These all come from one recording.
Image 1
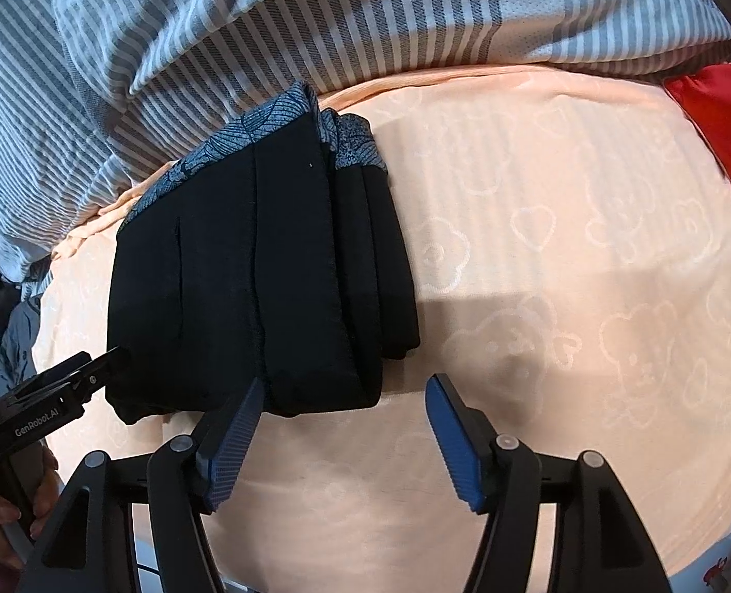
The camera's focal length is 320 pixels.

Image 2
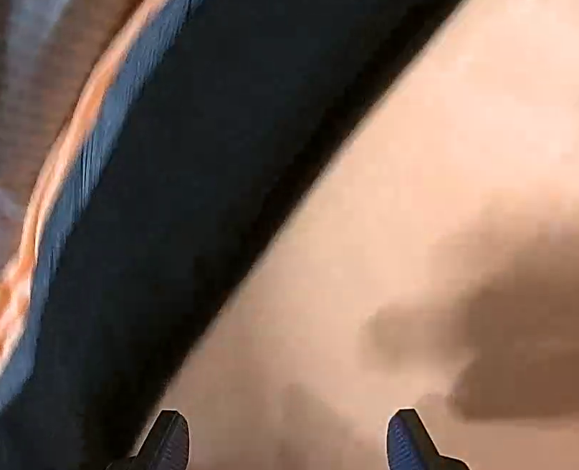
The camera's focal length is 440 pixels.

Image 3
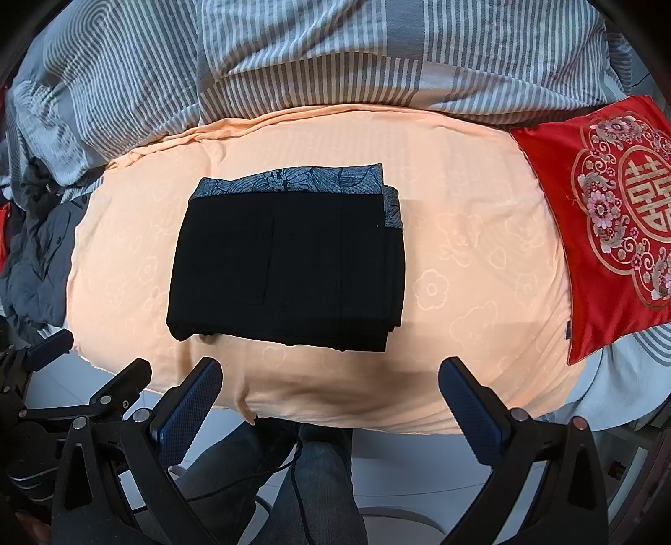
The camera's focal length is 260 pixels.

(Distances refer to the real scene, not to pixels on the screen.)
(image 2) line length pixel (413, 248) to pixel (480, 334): 1.4 inches
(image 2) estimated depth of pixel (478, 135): 5.2 inches
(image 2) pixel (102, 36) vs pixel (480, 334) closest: pixel (480, 334)
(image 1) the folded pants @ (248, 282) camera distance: 6.1 inches
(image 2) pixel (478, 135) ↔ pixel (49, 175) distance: 11.4 inches
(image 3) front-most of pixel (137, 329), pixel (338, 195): pixel (338, 195)
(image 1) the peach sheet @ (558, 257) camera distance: 6.5 inches
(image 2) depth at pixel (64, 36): 8.9 inches
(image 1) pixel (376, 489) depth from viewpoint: 6.6 inches
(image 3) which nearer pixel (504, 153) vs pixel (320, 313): pixel (320, 313)
